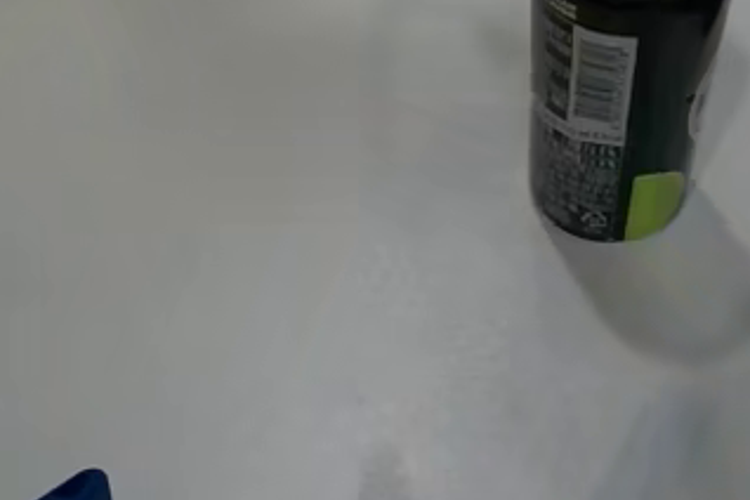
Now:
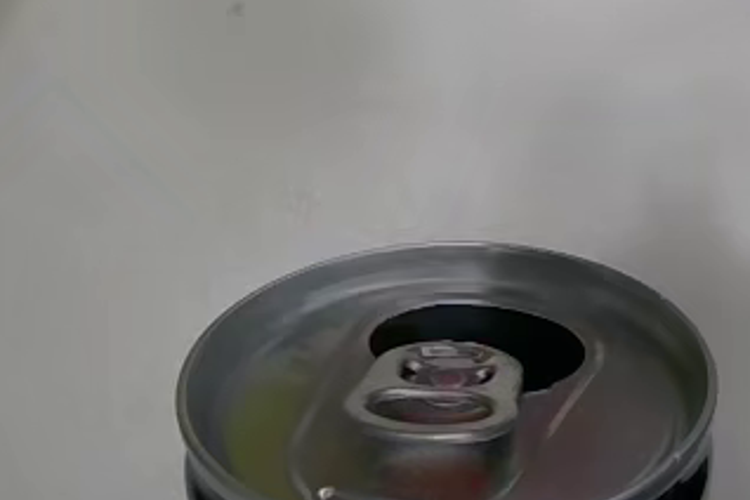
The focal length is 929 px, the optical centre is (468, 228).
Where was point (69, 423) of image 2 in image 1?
[83, 173]
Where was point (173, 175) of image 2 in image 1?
[138, 30]
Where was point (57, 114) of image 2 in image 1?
[53, 11]
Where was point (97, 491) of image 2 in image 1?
[107, 205]
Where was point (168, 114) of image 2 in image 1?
out of view
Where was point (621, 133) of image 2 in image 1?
out of view
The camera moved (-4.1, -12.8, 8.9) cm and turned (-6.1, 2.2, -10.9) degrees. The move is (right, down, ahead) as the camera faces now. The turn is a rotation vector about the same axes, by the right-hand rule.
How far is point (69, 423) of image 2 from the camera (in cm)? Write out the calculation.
In image 1: (83, 173)
Lens distortion: small
Without the rotation = (83, 173) rotated by (6.1, -2.2, 10.9) degrees = (62, -7)
Disparity in y = -7 − 423 = -430 px
Pixels from centre = -7 − 228 = -235 px
Depth = (focal length × move down − pixels from centre × move ahead) ÷ disparity = (929 × (-12.8) − (-235) × 8.9) ÷ (-430) = (-11891.2 − (-2091.5)) ÷ (-430) = -9799.7 ÷ (-430) = 22.8 cm
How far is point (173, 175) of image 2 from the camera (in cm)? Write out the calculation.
In image 1: (138, 30)
Lens distortion: small
Without the rotation = (138, 30) rotated by (6.1, -2.2, 10.9) degrees = (141, -145)
Disparity in y = -145 − 175 = -320 px
Pixels from centre = -145 − 228 = -373 px
Depth = (focal length × move down − pixels from centre × move ahead) ÷ disparity = (929 × (-12.8) − (-373) × 8.9) ÷ (-320) = (-11891.2 − (-3319.7)) ÷ (-320) = -8571.5 ÷ (-320) = 26.8 cm
